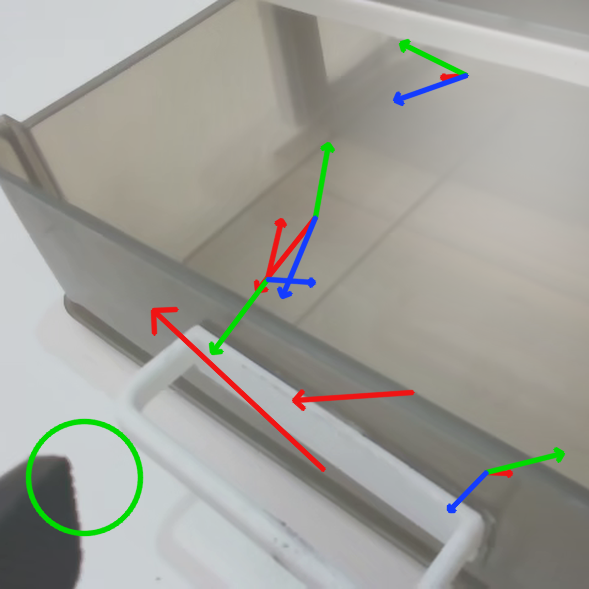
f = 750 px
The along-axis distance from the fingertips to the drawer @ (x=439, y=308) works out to 188 mm.
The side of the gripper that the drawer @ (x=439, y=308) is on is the right.
